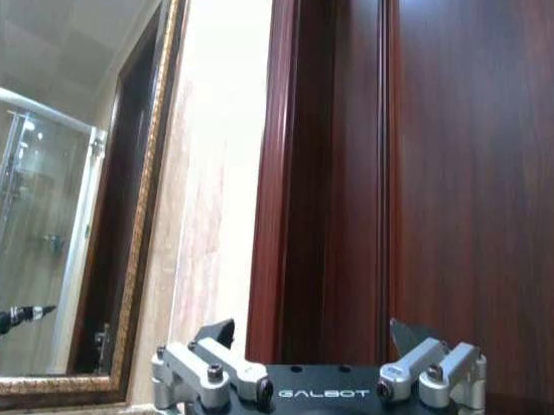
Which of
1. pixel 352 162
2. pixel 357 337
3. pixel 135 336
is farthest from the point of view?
pixel 135 336

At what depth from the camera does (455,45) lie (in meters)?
0.494

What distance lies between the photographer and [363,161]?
1.888 ft

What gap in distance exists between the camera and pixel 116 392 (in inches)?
29.34

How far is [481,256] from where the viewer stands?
397mm

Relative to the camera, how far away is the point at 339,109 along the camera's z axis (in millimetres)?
646

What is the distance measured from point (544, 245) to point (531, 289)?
0.041m

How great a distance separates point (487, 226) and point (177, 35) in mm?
937

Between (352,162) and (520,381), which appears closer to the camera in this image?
(520,381)

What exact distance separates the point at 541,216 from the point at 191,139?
0.833 m

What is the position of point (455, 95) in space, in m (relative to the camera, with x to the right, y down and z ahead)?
(0.267, -0.126, 0.476)

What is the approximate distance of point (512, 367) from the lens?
34.5 cm

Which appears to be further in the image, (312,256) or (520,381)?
(312,256)

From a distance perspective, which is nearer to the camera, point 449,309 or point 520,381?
point 520,381

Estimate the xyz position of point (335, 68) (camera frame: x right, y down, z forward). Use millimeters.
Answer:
(123, -215, 677)

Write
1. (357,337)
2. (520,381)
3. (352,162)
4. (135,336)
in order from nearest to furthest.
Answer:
(520,381)
(357,337)
(352,162)
(135,336)

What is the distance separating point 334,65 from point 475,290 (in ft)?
1.420

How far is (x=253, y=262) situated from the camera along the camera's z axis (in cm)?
55.8

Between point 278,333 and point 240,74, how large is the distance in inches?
20.13

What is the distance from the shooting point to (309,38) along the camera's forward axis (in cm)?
64.6

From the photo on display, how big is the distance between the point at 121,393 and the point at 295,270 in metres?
0.503

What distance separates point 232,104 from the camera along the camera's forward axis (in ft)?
2.665

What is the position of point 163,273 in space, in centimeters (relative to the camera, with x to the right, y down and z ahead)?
(-29.3, 12.9, 86.4)
